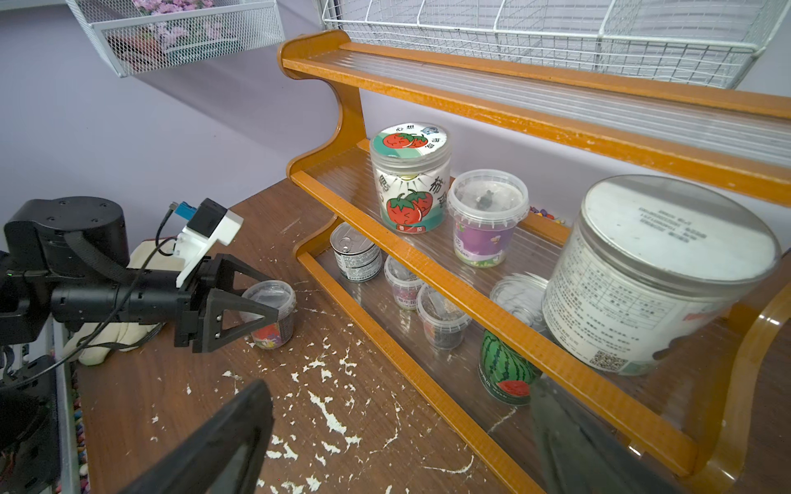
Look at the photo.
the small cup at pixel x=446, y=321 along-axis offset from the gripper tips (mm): 179
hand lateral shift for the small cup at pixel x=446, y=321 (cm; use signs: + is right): 5.3
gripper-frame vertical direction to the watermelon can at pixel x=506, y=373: down
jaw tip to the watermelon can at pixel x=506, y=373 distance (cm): 21.5
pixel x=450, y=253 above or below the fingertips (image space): above
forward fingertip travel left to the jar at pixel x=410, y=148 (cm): 20.7
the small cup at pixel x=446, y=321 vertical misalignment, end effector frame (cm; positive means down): 12.8
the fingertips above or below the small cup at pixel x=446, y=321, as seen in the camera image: below
